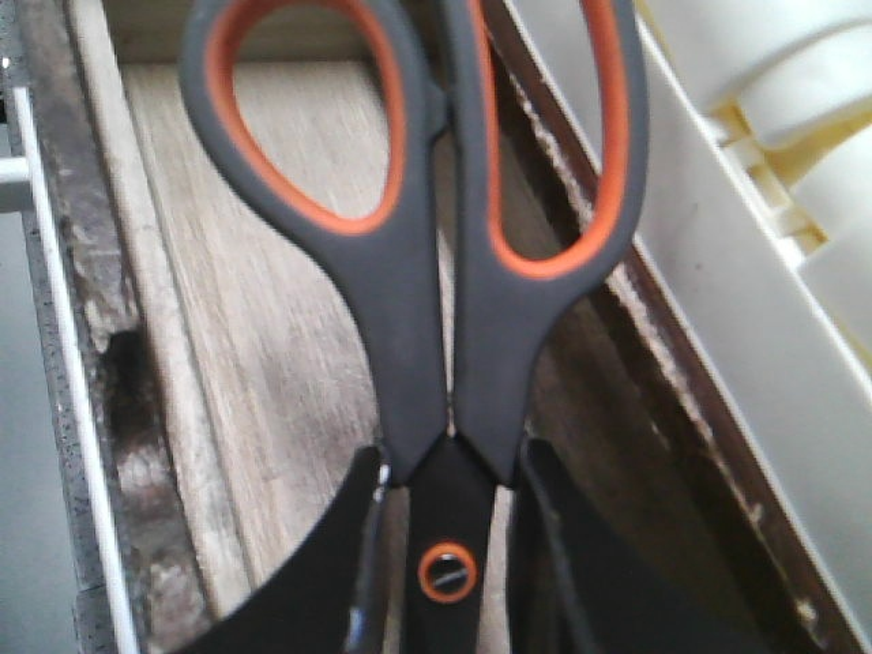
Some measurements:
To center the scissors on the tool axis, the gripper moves 0.0 in right and 0.6 in up.
